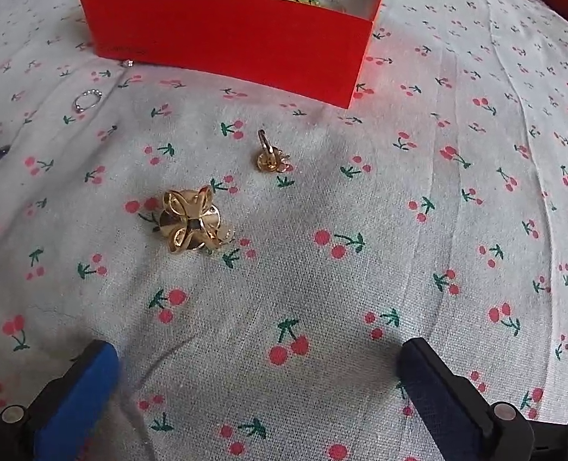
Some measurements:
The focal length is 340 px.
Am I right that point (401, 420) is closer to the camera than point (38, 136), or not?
Yes
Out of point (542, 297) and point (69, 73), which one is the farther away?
Point (69, 73)
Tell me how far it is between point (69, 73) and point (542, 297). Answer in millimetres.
299 millimetres
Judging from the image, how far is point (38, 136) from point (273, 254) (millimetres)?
147 millimetres
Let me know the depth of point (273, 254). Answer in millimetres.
123 millimetres
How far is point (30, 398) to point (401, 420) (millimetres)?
129 millimetres
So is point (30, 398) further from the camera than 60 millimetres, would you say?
Yes
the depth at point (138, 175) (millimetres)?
135 millimetres
